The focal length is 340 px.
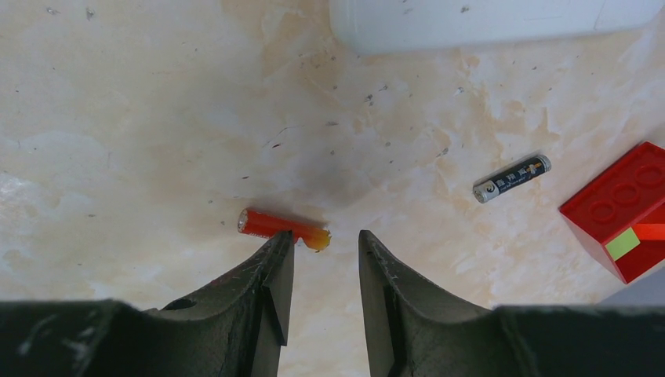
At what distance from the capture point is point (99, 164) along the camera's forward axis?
117 millimetres

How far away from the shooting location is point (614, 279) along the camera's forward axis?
1.115 feet

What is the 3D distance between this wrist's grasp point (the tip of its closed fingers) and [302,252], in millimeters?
30

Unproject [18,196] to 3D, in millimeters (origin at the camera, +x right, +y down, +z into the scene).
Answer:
(-108, 2, 115)

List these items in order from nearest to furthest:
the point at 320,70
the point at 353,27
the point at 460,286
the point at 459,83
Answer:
1. the point at 353,27
2. the point at 320,70
3. the point at 459,83
4. the point at 460,286

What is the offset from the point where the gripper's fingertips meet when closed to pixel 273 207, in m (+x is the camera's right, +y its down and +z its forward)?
(-0.023, -0.013, 0.003)

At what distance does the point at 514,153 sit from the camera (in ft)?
0.591

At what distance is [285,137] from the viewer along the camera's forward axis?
0.133 meters

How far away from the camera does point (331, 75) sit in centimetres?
12.4

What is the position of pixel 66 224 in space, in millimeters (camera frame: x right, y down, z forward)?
(-100, 13, 126)

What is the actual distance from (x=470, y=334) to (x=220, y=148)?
0.111 m

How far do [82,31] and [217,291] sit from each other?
8.2 centimetres

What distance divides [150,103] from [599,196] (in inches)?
9.94

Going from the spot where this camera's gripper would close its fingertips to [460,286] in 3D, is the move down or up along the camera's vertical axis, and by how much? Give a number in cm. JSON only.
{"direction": "down", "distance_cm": 4.9}

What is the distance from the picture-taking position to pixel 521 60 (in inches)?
5.75

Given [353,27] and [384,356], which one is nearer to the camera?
[384,356]

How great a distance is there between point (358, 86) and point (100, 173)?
9.9 cm

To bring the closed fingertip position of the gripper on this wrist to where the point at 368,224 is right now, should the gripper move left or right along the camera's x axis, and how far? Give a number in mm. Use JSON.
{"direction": "right", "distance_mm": 22}

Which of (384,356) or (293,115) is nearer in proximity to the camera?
(384,356)

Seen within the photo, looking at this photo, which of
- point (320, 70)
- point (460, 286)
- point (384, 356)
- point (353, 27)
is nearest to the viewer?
point (384, 356)

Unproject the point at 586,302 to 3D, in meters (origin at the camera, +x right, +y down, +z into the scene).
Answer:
(0.271, 0.119, 0.357)

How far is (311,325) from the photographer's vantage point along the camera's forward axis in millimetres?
217

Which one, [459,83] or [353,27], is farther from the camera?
[459,83]

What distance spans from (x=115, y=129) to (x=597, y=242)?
0.840 feet

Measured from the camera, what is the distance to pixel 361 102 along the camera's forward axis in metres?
0.134

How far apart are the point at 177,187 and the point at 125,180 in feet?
0.058

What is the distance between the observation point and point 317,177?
0.149 metres
